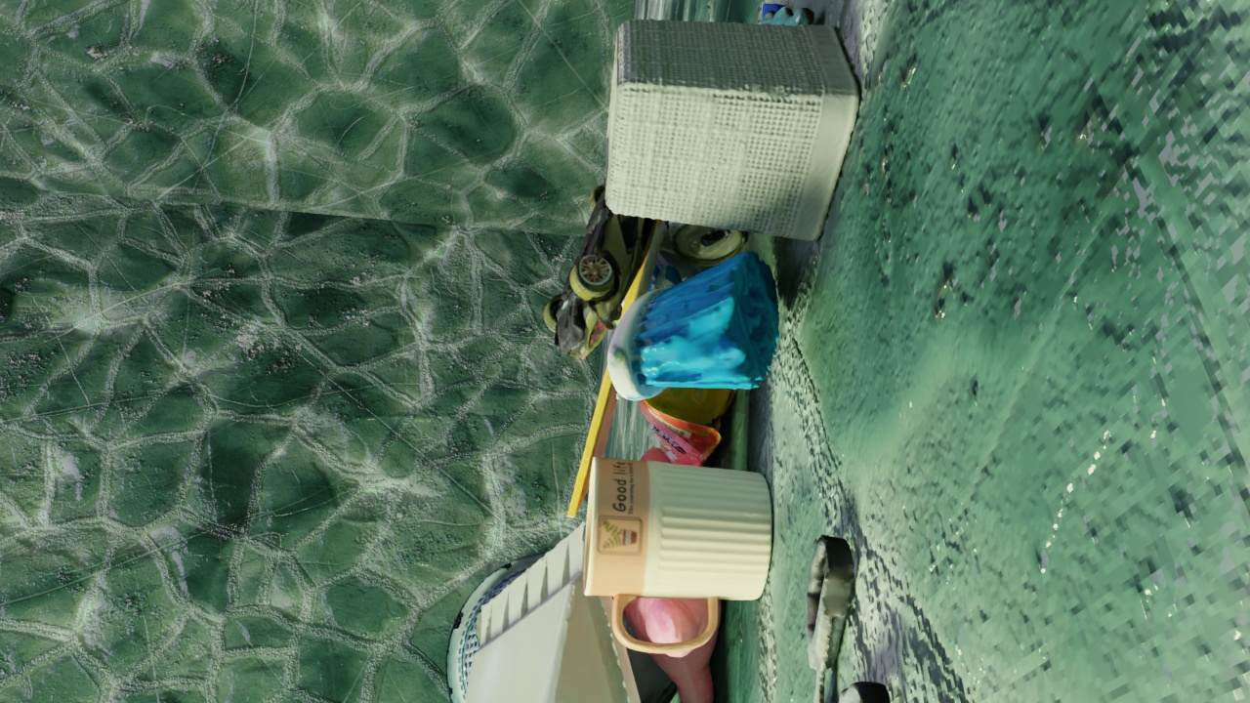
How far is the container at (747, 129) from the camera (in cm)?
47.2
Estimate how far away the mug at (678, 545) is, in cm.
54.6
